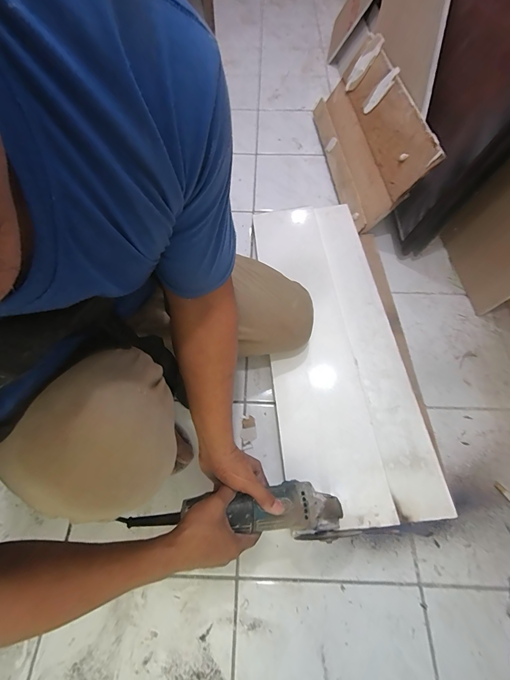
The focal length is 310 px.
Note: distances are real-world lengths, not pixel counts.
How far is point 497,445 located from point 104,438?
0.703m

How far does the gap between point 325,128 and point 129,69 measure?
1118 millimetres

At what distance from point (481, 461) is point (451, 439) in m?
0.059

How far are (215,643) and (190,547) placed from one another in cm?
22.8

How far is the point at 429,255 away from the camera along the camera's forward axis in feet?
2.724

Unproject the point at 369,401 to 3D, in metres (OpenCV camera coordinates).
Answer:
(0.222, 0.120, 0.606)

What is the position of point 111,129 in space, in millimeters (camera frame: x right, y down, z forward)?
(-82, -120, 178)

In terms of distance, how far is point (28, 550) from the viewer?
1.100ft

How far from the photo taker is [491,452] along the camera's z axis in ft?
1.965

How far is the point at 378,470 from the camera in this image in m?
0.540

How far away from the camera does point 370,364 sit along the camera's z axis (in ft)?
2.109

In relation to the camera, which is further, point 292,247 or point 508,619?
point 292,247

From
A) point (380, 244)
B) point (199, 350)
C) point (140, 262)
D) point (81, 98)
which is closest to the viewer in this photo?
point (81, 98)

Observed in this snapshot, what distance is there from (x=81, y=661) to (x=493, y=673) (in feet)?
1.964

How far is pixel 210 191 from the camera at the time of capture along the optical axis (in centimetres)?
25.3

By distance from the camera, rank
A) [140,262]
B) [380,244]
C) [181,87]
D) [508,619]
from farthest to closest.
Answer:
1. [380,244]
2. [508,619]
3. [140,262]
4. [181,87]

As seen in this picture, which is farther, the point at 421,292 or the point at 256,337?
the point at 421,292

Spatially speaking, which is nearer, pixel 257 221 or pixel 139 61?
pixel 139 61

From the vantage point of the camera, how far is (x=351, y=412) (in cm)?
60.0

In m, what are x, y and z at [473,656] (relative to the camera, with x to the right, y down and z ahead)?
(0.322, 0.467, 0.460)

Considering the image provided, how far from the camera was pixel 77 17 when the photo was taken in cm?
14.8

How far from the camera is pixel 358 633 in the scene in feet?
1.547

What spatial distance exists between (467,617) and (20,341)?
0.703 m
